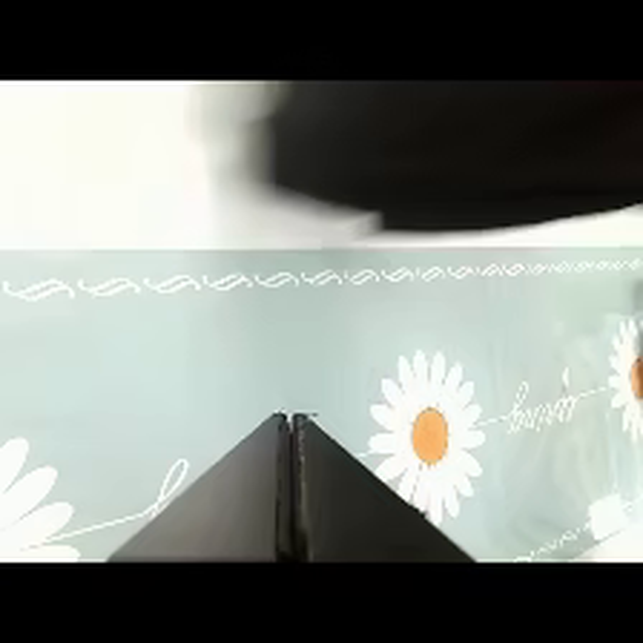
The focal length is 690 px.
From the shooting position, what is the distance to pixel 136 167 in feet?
1.165

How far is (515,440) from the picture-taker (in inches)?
21.18

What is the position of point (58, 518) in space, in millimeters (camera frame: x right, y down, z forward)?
(-110, 85, 314)

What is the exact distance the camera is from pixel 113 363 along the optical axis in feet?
1.109

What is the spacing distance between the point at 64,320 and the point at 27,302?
1.9cm

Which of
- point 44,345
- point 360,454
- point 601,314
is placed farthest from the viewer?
point 601,314

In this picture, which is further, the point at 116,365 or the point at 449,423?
the point at 449,423

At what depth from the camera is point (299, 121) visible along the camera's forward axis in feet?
1.348

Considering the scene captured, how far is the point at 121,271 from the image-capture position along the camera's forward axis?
13.59 inches

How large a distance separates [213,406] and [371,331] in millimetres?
129

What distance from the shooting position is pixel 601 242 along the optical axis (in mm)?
648

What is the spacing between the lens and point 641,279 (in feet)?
2.266

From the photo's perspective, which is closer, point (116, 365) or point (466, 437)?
point (116, 365)

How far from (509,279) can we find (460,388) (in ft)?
0.359

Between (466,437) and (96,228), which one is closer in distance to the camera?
(96,228)

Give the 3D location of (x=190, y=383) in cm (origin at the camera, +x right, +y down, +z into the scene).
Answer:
(-5.7, 2.7, 36.3)

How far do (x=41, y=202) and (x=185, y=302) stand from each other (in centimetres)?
8.7

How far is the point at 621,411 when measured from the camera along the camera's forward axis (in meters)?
0.643

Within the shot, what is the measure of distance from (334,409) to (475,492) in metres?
0.148

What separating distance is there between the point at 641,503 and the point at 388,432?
1.127 ft

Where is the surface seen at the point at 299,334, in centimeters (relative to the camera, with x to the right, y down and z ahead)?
(0.0, 0.1, 41.4)

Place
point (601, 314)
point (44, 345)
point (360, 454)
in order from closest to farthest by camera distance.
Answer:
point (44, 345) → point (360, 454) → point (601, 314)

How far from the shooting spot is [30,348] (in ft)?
1.030
